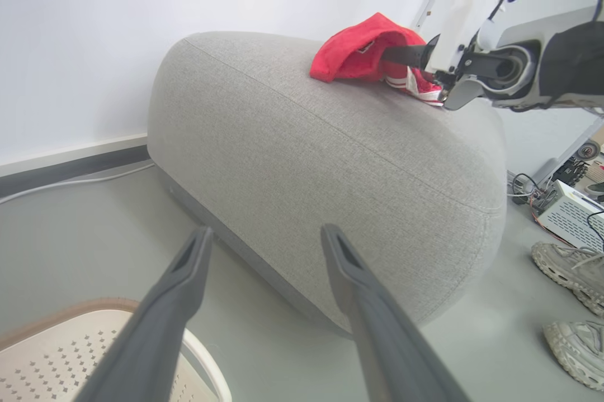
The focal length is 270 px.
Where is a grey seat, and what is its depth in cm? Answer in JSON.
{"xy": [333, 156], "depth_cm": 30.8}
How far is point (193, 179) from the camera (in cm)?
44.9
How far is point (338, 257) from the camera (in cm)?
8.6
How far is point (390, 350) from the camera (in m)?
0.058
